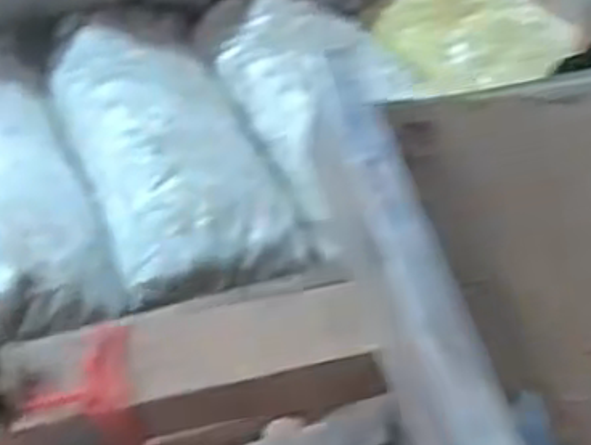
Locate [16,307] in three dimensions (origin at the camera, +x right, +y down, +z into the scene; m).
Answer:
(-0.384, 0.118, 1.409)

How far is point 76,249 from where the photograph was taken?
144.6 cm

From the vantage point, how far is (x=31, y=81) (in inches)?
68.09

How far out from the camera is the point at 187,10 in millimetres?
1882

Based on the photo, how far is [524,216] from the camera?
1.936 ft

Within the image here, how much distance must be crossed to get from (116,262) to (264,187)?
251mm

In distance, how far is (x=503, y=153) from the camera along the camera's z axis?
23.38 inches

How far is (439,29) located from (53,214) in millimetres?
757

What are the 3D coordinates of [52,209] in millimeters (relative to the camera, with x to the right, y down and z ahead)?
(-359, -19, 1509)

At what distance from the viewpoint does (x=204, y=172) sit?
1.537 m

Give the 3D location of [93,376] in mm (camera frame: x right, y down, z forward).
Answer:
(-119, 91, 600)

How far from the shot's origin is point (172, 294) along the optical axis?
1.431m

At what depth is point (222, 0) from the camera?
6.230ft

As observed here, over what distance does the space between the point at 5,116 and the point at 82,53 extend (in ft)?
0.542

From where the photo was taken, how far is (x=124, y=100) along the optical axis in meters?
1.612

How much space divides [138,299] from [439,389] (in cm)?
99.9

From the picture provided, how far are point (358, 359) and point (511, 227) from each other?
0.391 feet
